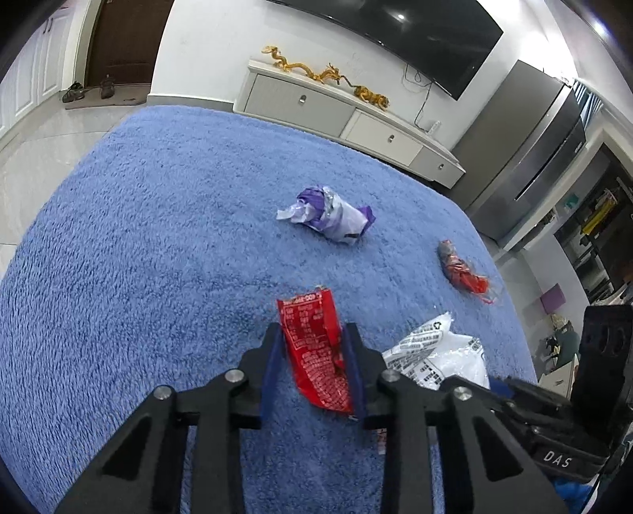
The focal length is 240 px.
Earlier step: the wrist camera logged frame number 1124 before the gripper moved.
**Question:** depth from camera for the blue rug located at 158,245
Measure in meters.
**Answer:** 0.131 m

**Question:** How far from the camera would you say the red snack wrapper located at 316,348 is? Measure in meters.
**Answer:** 0.119 m

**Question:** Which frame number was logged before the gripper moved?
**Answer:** The logged frame number was 1124.

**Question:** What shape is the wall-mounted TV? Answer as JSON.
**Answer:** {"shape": "rectangular"}

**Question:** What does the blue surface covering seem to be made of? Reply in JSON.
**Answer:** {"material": "plush fabric"}

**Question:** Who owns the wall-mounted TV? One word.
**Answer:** Unknown

